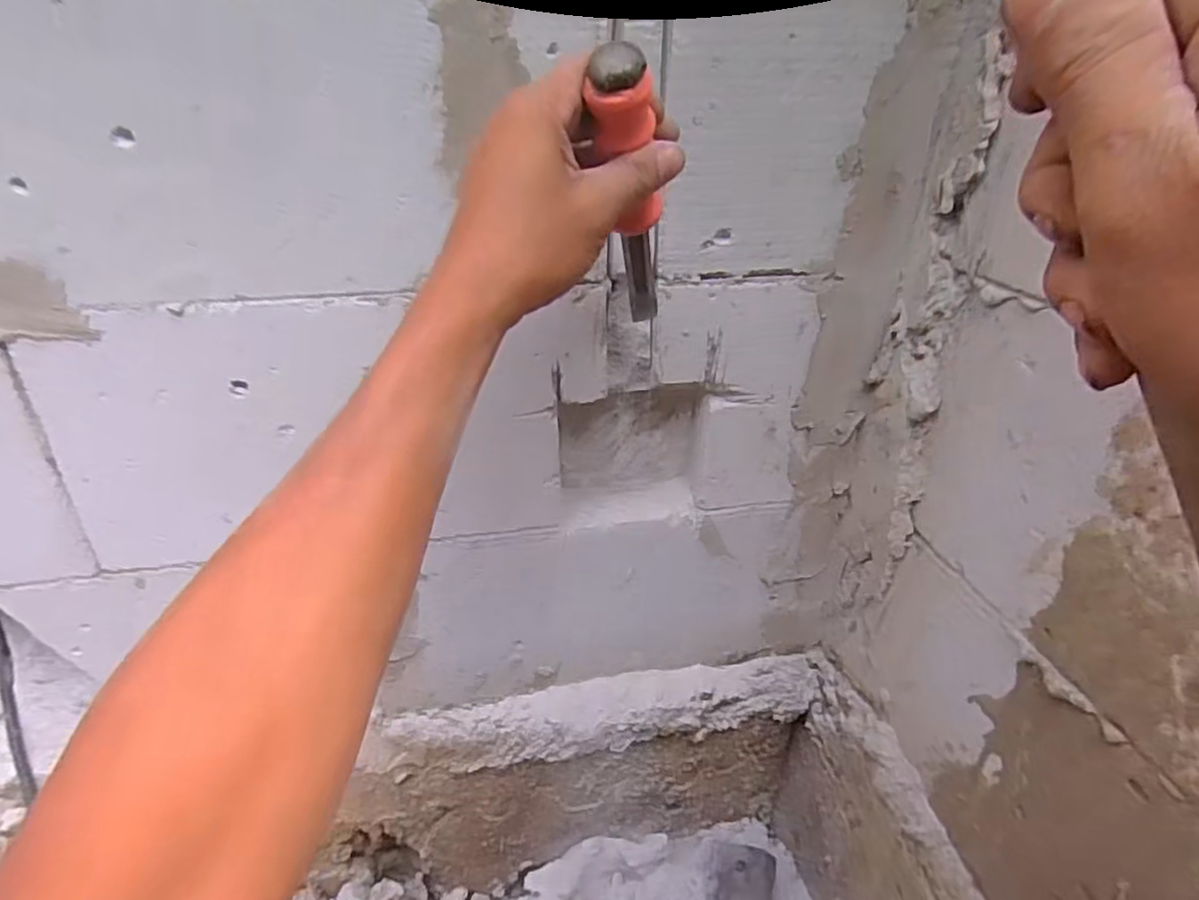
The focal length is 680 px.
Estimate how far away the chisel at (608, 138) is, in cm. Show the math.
Endpoints: (613, 39), (636, 321)
Actual size ≈ 16.2 cm
Size in pixels = √((636 - 613)² + (321 - 39)²) = 283 px
Distance = focal length × actual size / size in pixels = 680 × 16.2 / 283 = 38.9 cm
